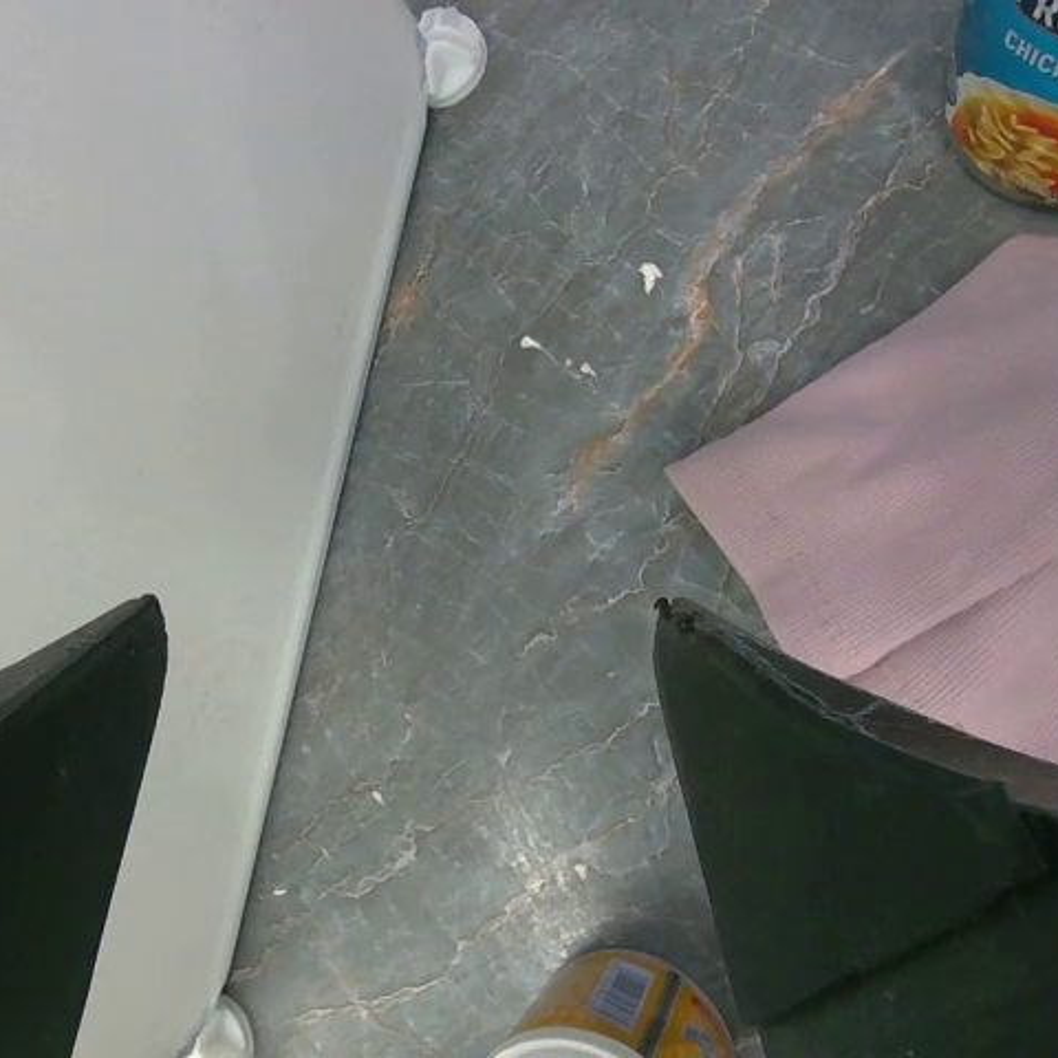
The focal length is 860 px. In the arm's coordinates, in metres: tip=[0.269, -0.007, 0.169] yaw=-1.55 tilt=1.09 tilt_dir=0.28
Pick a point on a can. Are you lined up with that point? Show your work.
Can: pixel (616, 1003)
Going straight down, the gripper lands at: (616, 640)
Gap right in the picture ≈ 0.006 m
Gap up in the picture ≈ -0.103 m
Picture right, in the arm's axes = (cos(yaw), sin(yaw)) = (cos(-1.55), sin(-1.55)) = (0.021, -1.000)
Picture up, in the arm's axes = (-sin(yaw), cos(yaw)) = (1.000, 0.021)
Move = gap right · picture right + gap up · picture up = 0.006 · (0.021, -1.000) + (-0.103) · (1.000, 0.021) = (-0.103, -0.008) m
Goal = tip + move = (0.269, -0.007) + (-0.103, -0.008) = (0.166, -0.015) m
Distance to move = √((-0.103)² + (-0.008)²) = 0.103 m
Lined up (within 0.02 m)? 0.103 ≥ 0.02, so no
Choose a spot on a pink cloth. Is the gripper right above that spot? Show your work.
Pink cloth: pixel (918, 516)
Going straight down, the gripper lands at: (616, 640)
Gap right in the picture ≈ 0.089 m
Gap up in the picture ≈ 0.031 m
Picture right, in the arm's axes = (cos(yaw), sin(yaw)) = (cos(-1.55), sin(-1.55)) = (0.021, -1.000)
Picture up, in the arm's axes = (-sin(yaw), cos(yaw)) = (1.000, 0.021)
Move = gap right · picture right + gap up · picture up = 0.089 · (0.021, -1.000) + 0.031 · (1.000, 0.021) = (0.033, -0.088) m
Goal = tip + move = (0.269, -0.007) + (0.033, -0.088) = (0.302, -0.095) m
Distance to move = √(0.033² + (-0.088)²) = 0.094 m
Lined up (within 0.02 m)? 0.094 ≥ 0.02, so no
